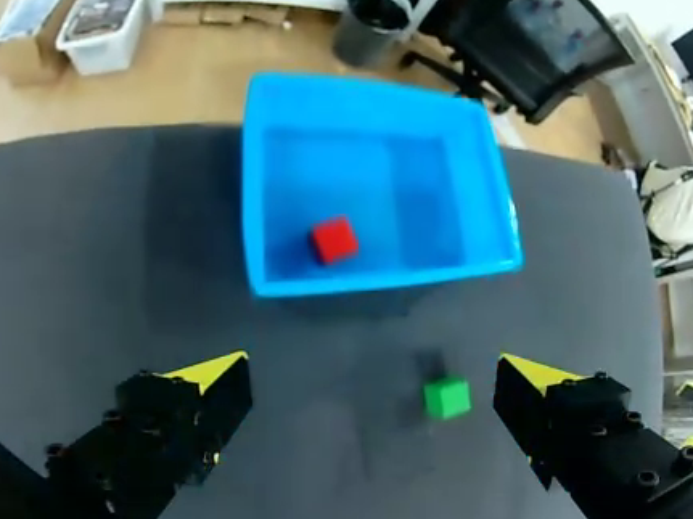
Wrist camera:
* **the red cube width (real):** 3.3 cm
